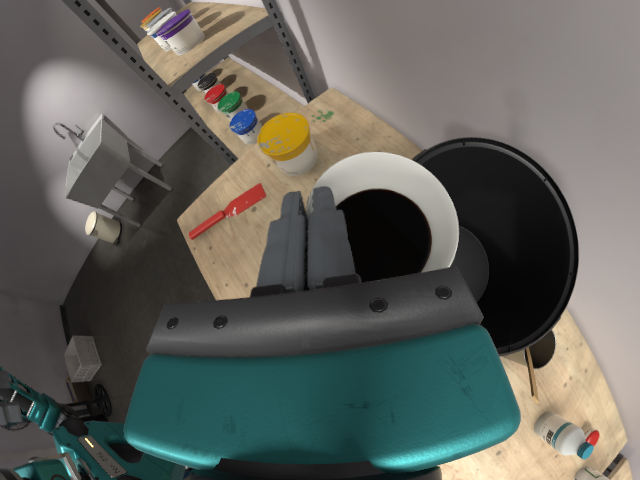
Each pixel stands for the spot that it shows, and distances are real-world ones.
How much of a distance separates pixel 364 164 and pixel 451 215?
0.225ft

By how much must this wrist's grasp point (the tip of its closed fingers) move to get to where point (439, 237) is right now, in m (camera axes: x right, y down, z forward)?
(0.089, 0.017, 0.011)

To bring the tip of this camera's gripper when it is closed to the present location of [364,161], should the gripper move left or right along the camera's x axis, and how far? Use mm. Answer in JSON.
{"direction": "right", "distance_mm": 36}

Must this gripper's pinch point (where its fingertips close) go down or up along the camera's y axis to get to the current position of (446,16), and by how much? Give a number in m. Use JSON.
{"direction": "up", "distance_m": 0.297}

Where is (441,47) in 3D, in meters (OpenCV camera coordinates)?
(0.191, -0.302, 0.283)

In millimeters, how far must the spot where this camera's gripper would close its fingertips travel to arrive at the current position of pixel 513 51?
334

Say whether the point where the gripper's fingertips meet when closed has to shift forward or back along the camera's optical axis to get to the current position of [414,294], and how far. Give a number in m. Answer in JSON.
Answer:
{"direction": "back", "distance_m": 0.091}

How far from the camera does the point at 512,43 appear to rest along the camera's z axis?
0.18 metres

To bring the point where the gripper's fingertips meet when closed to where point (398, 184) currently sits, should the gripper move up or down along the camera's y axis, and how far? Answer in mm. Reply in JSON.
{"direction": "up", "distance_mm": 23}

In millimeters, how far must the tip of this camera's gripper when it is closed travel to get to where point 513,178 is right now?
341

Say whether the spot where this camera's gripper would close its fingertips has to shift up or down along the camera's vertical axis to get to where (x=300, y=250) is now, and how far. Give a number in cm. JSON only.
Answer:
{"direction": "down", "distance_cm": 2.3}

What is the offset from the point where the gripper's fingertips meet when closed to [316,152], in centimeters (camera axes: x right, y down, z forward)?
(-0.4, -20.5, 46.7)

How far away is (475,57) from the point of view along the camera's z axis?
0.25m

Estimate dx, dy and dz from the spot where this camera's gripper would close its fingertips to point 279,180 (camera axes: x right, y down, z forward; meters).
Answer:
(-0.101, -0.138, 0.493)

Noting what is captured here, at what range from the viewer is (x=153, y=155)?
212.5 centimetres

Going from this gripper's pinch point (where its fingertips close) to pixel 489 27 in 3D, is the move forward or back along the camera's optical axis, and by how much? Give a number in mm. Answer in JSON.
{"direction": "forward", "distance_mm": 34}

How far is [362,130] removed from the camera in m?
0.63

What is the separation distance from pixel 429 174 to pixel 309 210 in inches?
3.30

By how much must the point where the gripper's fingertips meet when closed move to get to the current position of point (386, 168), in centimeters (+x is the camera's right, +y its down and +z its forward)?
(5.3, -3.2, 1.9)
